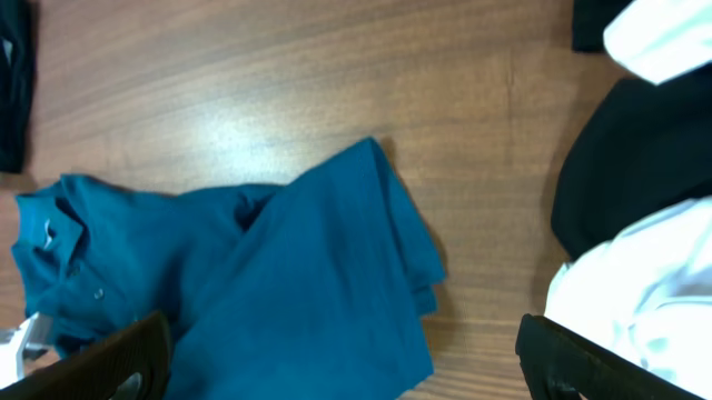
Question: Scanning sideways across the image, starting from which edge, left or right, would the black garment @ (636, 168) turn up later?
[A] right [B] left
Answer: [B]

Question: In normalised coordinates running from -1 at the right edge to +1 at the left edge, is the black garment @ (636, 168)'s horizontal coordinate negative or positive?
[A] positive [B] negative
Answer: [B]

